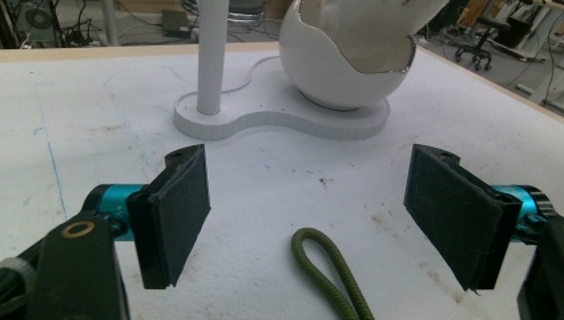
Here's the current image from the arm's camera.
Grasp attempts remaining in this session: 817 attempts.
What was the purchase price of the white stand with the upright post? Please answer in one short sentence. The purchase price of the stand cannot be determined from the photograph.
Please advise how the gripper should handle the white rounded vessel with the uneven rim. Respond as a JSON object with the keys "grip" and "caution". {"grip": "Close the jaws slowly and apply only light, even pressure.", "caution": "Avoid knocking or squeezing the uneven rim, as the vessel may be fragile."}
Depth to point 128,52, please. 13.1 inches
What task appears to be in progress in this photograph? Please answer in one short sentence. The open gripper appears to be positioned to grasp the looped cord, although the photograph alone does not confirm this.
If I'm looking through this camera, how far away is point 124,120? 9.5 inches
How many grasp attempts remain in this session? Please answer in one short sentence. There are 817 grasp attempts remaining in this session.
Is the bowl seen at 346,74 at a shallower depth than point 451,223? (Y/N) N
